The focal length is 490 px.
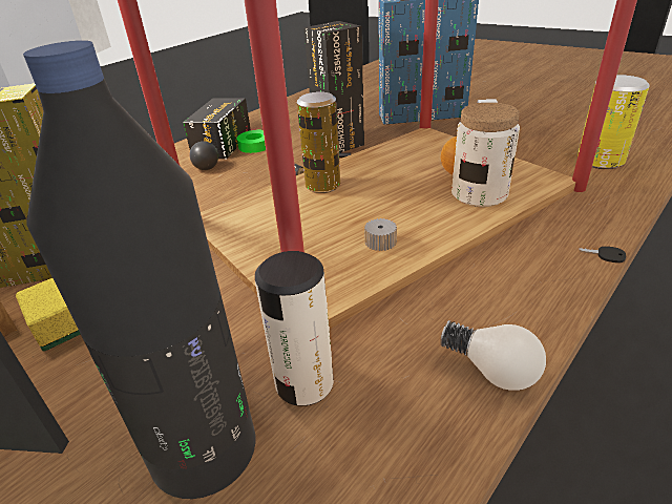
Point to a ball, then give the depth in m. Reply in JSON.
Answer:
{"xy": [204, 155], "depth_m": 0.801}

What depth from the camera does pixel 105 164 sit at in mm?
224

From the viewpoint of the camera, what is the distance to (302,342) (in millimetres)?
376

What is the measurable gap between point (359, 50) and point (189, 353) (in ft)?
2.100

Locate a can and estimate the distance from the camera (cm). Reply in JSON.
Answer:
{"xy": [620, 122], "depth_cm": 70.3}

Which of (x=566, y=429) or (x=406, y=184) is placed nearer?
(x=406, y=184)

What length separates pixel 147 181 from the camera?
236 mm

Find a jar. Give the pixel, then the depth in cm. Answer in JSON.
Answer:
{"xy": [485, 153], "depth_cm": 60.4}

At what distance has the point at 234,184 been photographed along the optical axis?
783mm

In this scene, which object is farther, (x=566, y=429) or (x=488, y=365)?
(x=566, y=429)

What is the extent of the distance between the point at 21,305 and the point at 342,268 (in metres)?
0.346

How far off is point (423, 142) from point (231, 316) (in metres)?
0.486

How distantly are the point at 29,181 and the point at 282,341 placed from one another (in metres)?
0.366

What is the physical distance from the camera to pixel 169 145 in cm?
60.5

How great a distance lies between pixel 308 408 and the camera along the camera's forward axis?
0.421 m

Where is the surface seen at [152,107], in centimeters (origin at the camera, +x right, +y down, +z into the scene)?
(-22.1, -17.4, 57.4)

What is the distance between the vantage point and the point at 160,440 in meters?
0.317

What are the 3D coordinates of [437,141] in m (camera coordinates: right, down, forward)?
(0.173, -0.189, 0.839)

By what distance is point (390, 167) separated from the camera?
767mm
